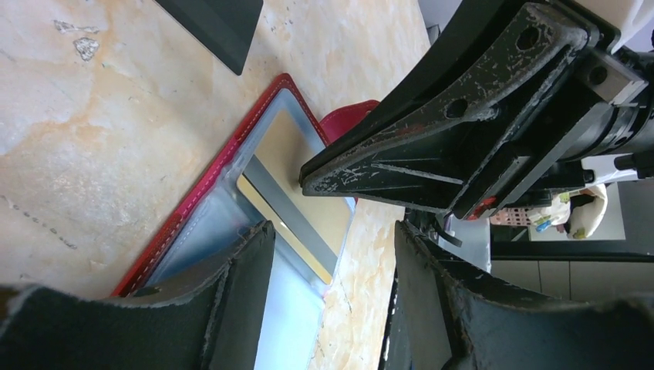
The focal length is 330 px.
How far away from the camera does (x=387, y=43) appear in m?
0.35

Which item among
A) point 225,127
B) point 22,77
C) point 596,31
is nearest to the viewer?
point 22,77

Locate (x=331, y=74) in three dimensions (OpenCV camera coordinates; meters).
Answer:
(-0.001, -0.078, 0.236)

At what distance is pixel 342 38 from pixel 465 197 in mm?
160

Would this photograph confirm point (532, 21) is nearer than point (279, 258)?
Yes

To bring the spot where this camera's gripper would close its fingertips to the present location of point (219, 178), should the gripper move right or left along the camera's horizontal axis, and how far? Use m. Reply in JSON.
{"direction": "left", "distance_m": 0.046}

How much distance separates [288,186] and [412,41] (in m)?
0.35

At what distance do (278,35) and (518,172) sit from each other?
0.471 ft

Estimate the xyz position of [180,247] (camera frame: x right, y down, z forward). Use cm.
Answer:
(-5.4, 2.2, 11.9)

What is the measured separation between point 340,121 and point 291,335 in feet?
0.42

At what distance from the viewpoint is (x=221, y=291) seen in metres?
0.08

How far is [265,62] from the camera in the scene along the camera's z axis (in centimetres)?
17.5

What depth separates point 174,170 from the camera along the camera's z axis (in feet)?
0.40

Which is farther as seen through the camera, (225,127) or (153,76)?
(225,127)

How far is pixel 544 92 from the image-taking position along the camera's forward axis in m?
0.12

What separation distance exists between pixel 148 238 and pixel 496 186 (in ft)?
0.48

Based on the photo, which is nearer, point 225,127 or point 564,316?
point 564,316

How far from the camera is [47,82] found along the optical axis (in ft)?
0.30

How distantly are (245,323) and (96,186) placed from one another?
0.06 meters

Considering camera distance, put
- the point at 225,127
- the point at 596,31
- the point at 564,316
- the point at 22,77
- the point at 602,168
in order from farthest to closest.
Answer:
the point at 602,168
the point at 225,127
the point at 596,31
the point at 22,77
the point at 564,316

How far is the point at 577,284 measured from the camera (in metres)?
4.09

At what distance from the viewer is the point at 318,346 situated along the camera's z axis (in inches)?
7.55

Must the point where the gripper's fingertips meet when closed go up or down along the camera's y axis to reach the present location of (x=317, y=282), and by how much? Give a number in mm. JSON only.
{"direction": "down", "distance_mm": 35}

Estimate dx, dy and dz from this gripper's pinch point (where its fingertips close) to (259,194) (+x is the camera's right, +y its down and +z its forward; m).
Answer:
(-0.034, -0.015, 0.008)

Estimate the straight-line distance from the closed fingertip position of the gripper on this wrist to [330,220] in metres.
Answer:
0.06

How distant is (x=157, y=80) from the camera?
0.12 m

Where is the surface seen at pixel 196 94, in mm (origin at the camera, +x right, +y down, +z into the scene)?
(-55, -37, 135)
